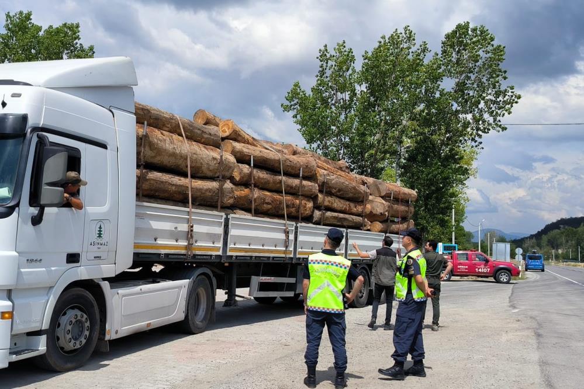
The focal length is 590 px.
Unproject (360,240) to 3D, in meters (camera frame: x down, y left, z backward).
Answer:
(1.13, -1.68, -14.60)

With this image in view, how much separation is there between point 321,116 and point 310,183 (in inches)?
788

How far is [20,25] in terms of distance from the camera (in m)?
27.1

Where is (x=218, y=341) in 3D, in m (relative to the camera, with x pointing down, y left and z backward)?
(2.22, 1.10, -8.97)

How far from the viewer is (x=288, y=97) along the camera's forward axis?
3403 centimetres

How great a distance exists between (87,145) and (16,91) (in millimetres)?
1048

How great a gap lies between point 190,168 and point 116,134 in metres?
2.02

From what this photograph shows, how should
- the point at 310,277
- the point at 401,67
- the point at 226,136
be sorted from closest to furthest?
the point at 310,277 → the point at 226,136 → the point at 401,67

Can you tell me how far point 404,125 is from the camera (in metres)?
33.2

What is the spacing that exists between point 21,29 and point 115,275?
23577 mm

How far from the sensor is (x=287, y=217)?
12438 millimetres

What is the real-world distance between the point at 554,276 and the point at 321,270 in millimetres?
44407

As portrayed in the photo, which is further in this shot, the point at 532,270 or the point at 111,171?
the point at 532,270

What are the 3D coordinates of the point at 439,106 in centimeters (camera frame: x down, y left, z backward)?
(-486, -814, -3288)

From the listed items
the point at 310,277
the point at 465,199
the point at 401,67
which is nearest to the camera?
the point at 310,277

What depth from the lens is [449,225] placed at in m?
35.9

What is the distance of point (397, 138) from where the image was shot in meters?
33.3

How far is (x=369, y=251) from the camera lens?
49.3 feet

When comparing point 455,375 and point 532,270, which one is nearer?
point 455,375

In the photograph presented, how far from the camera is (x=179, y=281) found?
351 inches

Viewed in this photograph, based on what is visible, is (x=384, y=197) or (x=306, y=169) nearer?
(x=306, y=169)

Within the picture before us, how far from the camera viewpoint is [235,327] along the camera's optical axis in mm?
10547

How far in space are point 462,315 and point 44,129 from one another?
1029 centimetres
